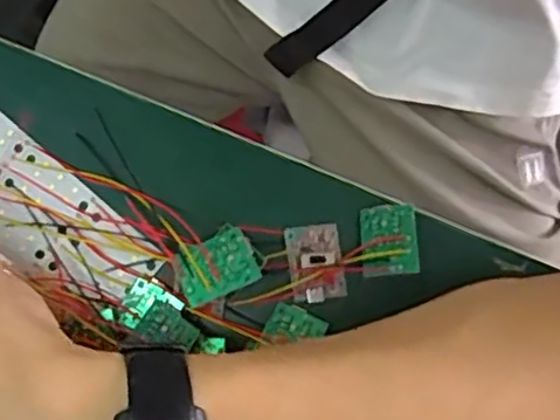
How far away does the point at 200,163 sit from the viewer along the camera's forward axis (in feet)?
1.250

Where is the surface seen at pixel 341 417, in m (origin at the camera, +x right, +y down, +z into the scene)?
(0.020, 0.070, 0.265)

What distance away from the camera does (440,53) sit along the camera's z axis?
49.0 cm

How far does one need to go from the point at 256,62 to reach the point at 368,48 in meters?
0.087

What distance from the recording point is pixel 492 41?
47.7cm

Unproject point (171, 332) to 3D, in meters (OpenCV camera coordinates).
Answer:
(-0.050, 0.055, 0.336)

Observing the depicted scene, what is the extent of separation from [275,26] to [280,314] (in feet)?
0.765

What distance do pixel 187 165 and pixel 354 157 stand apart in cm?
18.5

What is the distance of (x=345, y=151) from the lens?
533 mm

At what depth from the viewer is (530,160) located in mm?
527

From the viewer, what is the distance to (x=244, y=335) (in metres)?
0.353

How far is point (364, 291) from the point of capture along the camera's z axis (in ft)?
1.181

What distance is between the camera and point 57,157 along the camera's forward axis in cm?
36.3

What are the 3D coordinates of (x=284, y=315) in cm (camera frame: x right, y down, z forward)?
(0.1, 4.9, 35.7)

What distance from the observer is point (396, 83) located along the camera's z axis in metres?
0.502

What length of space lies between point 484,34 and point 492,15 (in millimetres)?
13
